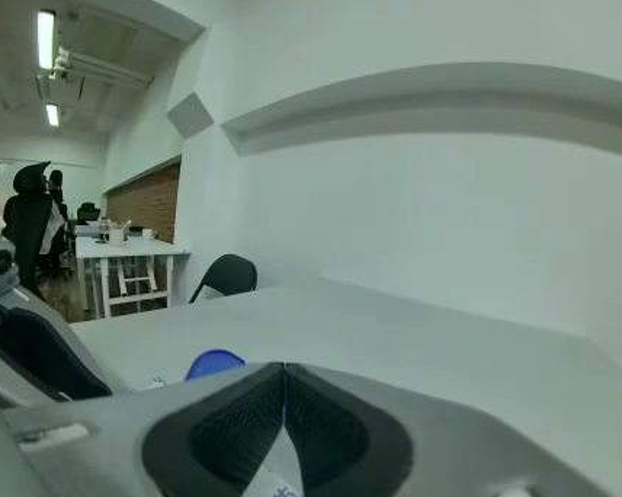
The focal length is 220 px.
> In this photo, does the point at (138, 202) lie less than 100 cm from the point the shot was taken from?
No
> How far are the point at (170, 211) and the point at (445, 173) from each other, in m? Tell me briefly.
The 3D distance between the point at (170, 211) and the point at (445, 173) comes to 2.038 m.
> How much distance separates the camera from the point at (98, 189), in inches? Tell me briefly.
From the lens, the point at (98, 189) is about 142.3 in away.
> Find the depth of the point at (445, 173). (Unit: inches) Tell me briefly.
From the viewpoint of this photo, the point at (445, 173) is 24.5 in away.
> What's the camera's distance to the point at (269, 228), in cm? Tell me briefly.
In camera coordinates, the point at (269, 228) has a depth of 102.8 cm.
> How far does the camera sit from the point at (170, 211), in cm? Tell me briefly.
From the viewpoint of this photo, the point at (170, 211) is 175.2 cm away.
